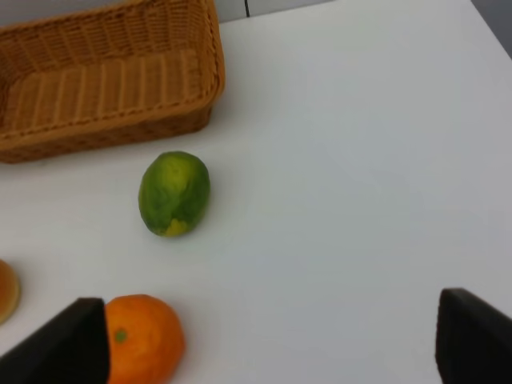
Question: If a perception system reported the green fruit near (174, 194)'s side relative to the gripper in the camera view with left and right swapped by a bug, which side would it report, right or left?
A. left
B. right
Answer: B

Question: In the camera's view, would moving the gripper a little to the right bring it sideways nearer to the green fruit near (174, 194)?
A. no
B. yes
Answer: A

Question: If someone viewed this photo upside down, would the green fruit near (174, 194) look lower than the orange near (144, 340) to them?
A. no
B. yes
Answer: B

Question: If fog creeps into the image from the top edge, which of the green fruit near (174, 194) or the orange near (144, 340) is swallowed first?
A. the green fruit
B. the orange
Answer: A

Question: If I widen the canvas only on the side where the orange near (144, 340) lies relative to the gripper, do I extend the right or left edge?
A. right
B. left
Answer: B

